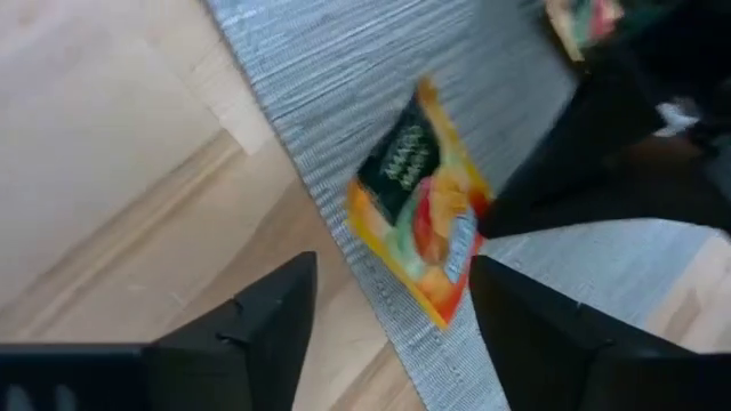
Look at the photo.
Relative to the camera, the spot at pixel 465,387 sits at a depth of 16.8 centimetres.
Of the spot at pixel 327,101 and the spot at pixel 645,327, the camera is closer to the spot at pixel 327,101.
The distance separating the spot at pixel 619,238 and the spot at pixel 418,176 is roughly 15.3 centimetres.
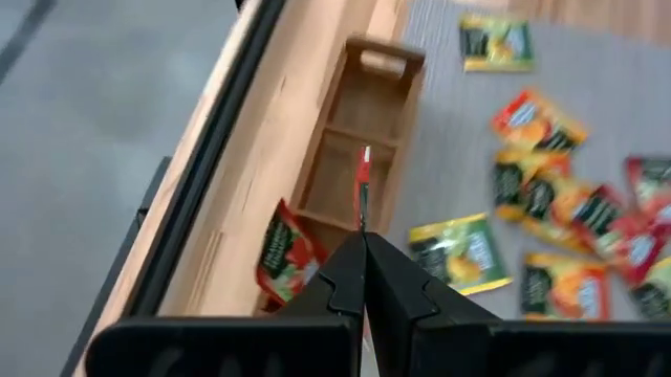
Relative to the camera, the spot at pixel 184,98 sits at a depth of 126.3 centimetres.
The distance separating the spot at pixel 325,208 and the spot at pixel 562,103 is roughly 27.0 centimetres.
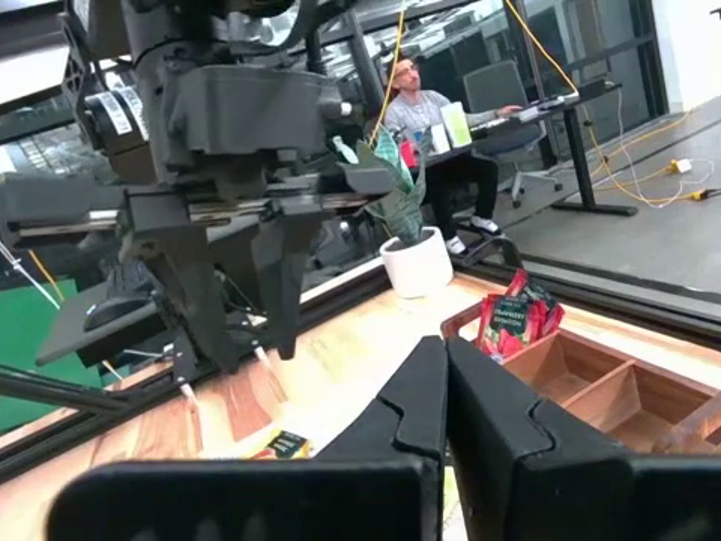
Relative to the camera, the spot at pixel 353,42 sits at a depth of 358.3 centimetres.
The distance separating the spot at pixel 5,353 and the spot at pixel 485,245 is roughly 265.4 centimetres.
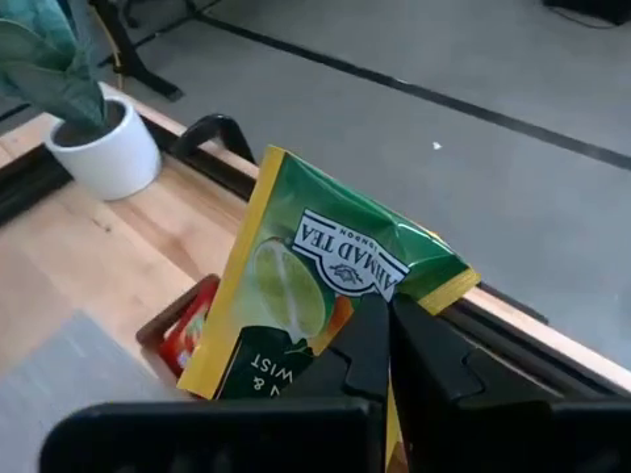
Relative to the camera, the spot at pixel 416,204 sits at a depth of 148.4 centimetres.
The distance separating the spot at pixel 604,137 and the spot at pixel 410,86 is roughly 84.4 centimetres.
